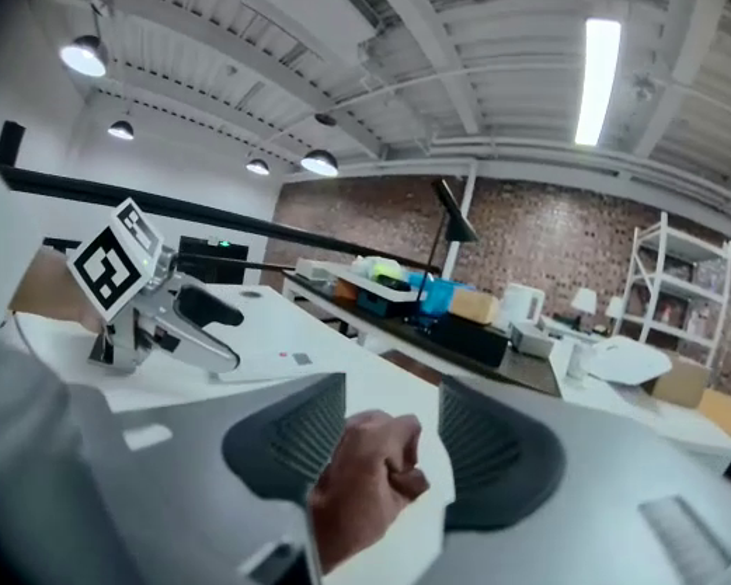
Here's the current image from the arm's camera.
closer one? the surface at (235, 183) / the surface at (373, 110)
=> The surface at (373, 110)
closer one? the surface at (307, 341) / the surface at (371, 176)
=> The surface at (307, 341)
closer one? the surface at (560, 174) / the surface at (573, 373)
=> The surface at (573, 373)
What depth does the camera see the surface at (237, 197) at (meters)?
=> 4.62 metres
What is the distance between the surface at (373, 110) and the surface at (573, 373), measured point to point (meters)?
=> 3.48 metres
